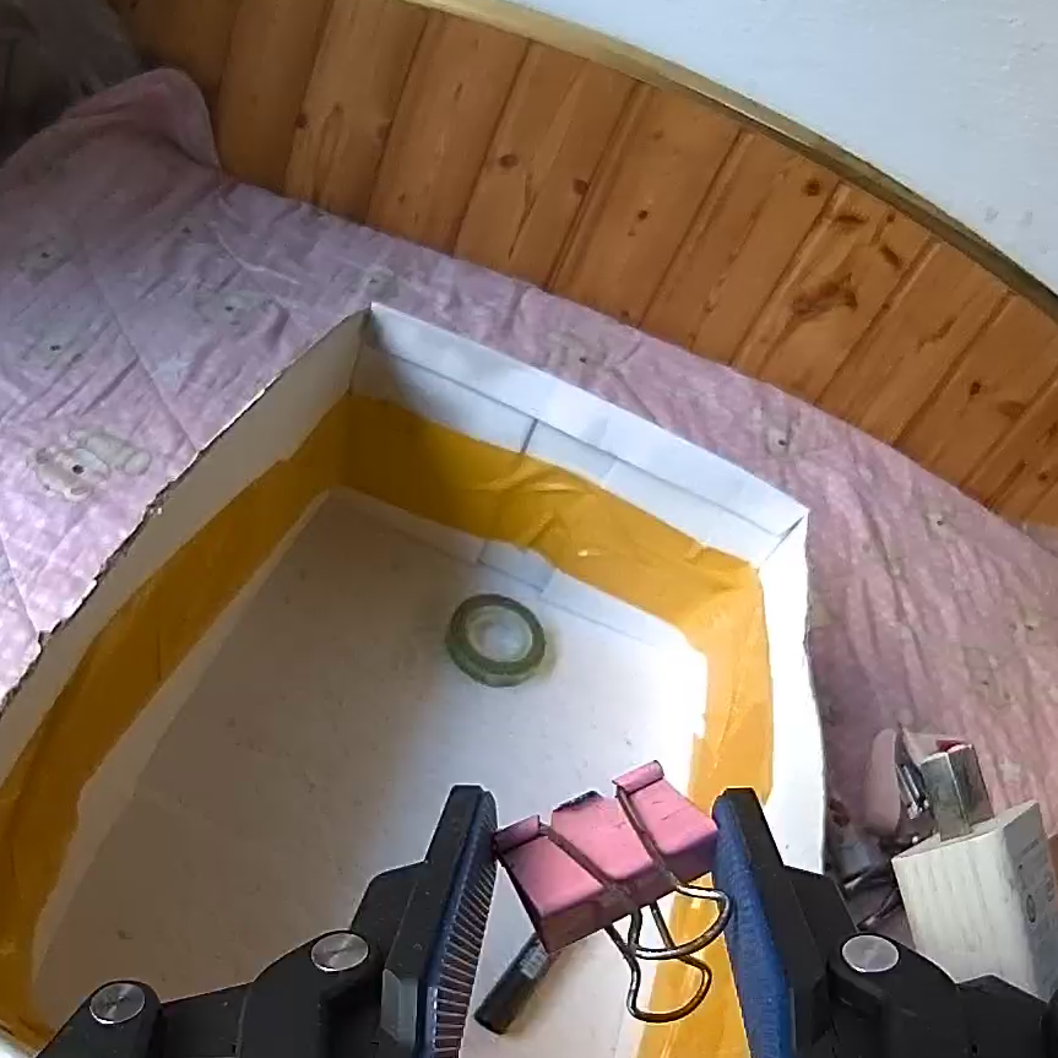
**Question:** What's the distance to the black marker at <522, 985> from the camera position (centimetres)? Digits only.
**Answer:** 26

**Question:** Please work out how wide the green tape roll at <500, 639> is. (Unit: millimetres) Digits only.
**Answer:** 50

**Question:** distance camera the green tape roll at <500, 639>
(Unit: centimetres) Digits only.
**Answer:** 36

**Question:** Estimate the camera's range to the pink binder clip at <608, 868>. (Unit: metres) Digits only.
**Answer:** 0.11

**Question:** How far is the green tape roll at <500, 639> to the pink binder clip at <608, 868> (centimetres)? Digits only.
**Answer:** 26

